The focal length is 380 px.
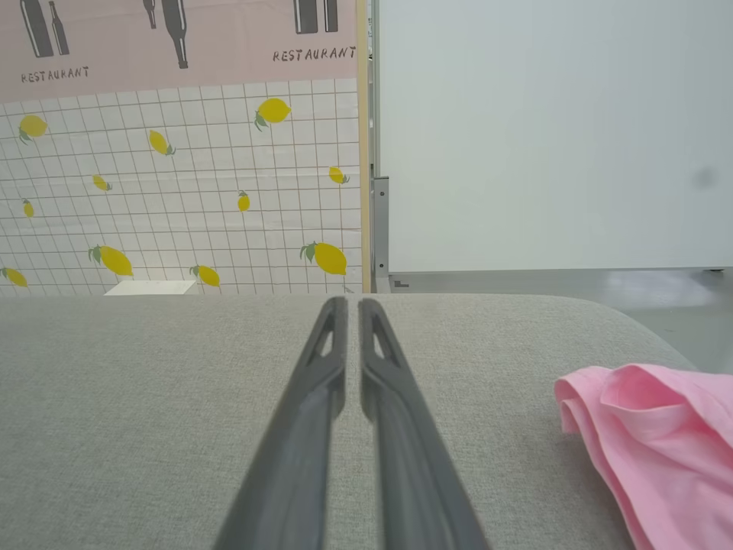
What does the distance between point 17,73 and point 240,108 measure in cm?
52.4

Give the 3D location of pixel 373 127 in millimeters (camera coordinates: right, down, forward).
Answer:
(18, -343, 876)

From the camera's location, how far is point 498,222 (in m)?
1.05

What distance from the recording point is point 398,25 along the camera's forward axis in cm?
84.4

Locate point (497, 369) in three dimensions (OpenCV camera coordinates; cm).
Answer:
(11.1, 7.9, 32.7)

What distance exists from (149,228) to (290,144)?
17.14 inches

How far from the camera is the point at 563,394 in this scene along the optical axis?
24.4 cm

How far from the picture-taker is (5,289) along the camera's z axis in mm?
1032

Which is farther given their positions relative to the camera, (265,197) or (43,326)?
(265,197)

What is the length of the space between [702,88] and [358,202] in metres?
0.84

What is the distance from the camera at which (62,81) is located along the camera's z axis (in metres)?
0.78

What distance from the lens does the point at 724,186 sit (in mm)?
1000

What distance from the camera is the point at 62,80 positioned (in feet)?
2.55

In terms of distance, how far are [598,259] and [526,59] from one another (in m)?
0.58

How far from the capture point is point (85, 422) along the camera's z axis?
0.865ft

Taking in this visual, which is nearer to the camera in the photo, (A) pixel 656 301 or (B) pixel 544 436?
(B) pixel 544 436
